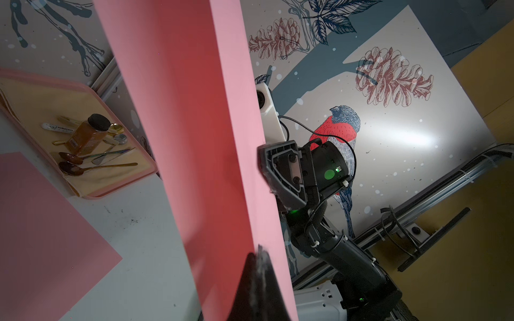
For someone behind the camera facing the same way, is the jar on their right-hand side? No.
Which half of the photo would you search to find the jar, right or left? Left.
